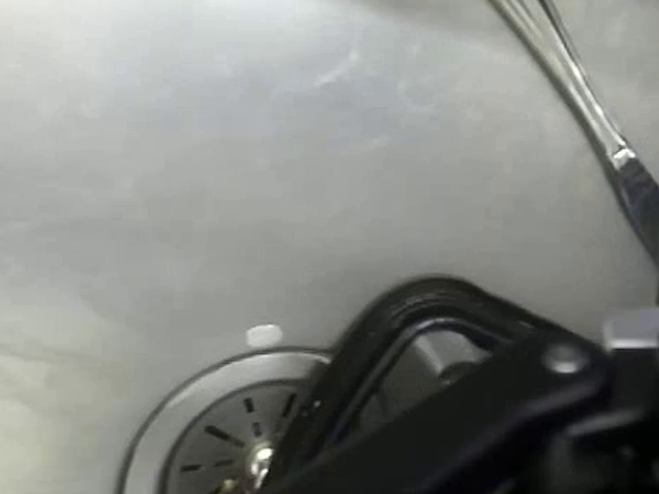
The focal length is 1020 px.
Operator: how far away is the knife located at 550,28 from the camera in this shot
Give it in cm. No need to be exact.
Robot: 40 centimeters or so.
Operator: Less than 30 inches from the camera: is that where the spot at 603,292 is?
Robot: yes
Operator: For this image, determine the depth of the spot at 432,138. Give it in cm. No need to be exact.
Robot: About 41 centimeters from the camera.
